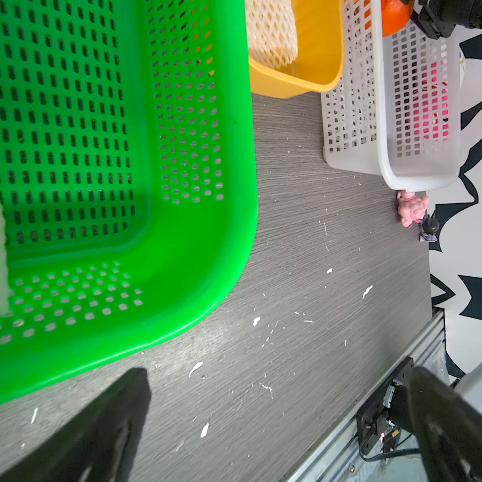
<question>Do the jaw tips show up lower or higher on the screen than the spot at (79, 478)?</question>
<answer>higher</answer>
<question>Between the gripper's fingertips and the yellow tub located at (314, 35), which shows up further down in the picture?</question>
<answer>the gripper's fingertips</answer>
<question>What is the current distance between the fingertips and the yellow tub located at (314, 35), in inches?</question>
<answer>around 12.8in</answer>
